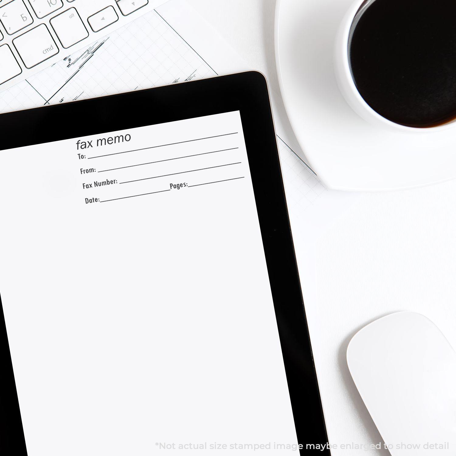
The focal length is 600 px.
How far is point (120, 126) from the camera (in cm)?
31.7
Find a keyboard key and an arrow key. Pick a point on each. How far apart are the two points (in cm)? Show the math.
Keyboard key: pixel (35, 46), depth ≈ 32.6 cm
Arrow key: pixel (103, 19), depth ≈ 32.7 cm
Gap across the image ≈ 4.0 cm
Depth gap = 32.7 - 32.6 = 0.1 cm
Total distance = √(gap across the image² + depth gap²) = √(4.0² + 0.1²) = 4.0 cm
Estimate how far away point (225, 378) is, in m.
0.315
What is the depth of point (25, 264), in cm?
31.5
